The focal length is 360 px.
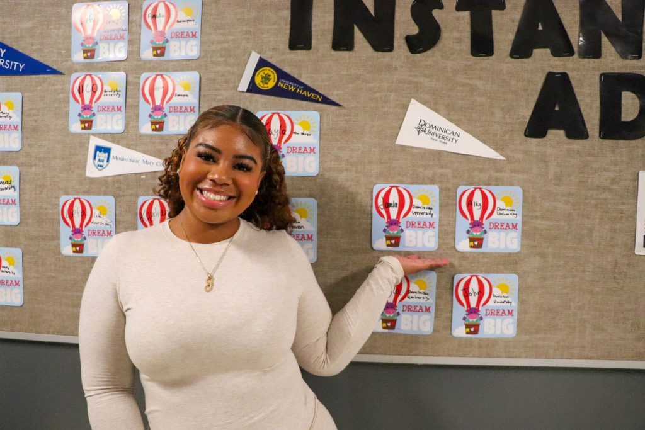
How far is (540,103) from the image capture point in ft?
3.15

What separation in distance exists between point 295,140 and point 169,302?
0.52 metres

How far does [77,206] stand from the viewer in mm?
1040

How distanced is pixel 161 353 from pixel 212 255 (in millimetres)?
204

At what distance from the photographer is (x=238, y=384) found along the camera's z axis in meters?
0.72

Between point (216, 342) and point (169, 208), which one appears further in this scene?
point (169, 208)

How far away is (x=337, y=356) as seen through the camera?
86 centimetres

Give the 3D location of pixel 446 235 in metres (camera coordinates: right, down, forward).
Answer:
(0.34, 0.06, 0.98)

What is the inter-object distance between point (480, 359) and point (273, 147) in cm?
80

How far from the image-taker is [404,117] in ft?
3.21

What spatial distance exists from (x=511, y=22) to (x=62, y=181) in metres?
1.32

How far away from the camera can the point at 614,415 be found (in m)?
1.02

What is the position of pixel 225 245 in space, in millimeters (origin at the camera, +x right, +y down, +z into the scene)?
(-206, 65, 766)

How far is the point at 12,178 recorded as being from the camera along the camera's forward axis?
1057 millimetres

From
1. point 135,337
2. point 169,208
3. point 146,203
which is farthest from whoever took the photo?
point 146,203

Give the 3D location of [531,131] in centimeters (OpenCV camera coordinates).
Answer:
(56, -22, 97)

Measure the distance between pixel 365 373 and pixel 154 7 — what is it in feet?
3.93

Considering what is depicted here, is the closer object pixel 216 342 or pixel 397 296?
pixel 216 342

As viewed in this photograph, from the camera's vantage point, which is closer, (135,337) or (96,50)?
(135,337)

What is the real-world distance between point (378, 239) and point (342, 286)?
0.55 feet

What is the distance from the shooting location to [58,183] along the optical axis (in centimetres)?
105

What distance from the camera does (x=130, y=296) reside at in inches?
27.7

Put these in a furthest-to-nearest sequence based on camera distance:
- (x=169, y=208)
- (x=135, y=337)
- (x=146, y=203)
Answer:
(x=146, y=203) > (x=169, y=208) > (x=135, y=337)
